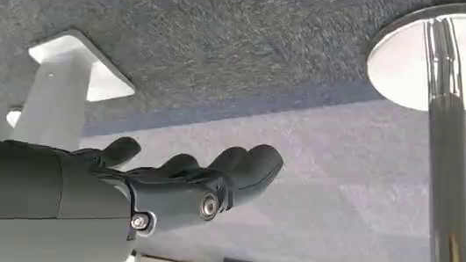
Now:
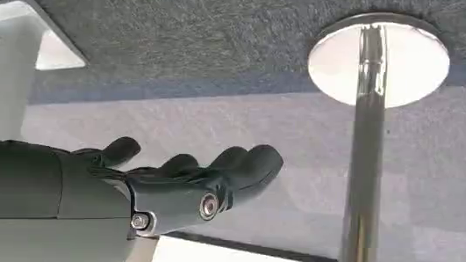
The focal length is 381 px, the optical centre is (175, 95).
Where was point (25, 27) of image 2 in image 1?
[75, 60]
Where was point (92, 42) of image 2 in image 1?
[139, 69]
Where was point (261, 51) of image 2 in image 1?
[314, 61]
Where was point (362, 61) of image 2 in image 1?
[430, 60]
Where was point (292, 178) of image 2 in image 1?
[362, 196]
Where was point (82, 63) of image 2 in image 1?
[132, 91]
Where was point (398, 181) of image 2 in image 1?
out of view
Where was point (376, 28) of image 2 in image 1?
[443, 21]
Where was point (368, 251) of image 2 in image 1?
out of view
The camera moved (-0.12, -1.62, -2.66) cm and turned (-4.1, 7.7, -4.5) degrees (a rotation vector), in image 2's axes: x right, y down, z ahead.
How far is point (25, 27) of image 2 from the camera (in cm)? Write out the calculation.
Match in image 1: (75, 60)
Lens distortion: small
Corrected for the turn = (75, 60) rotated by (4.1, -7.7, 4.5) degrees = (21, 20)
Parallax in y = 20 - 27 = -7 px, too small to triangulate
Depth: about 125.1 cm
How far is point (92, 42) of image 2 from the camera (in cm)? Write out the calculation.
Match in image 1: (139, 69)
Lens distortion: small
Corrected for the turn = (139, 69) rotated by (4.1, -7.7, 4.5) degrees = (89, 36)
Parallax in y = 36 - 42 = -6 px, too small to triangulate
Depth: about 128.6 cm
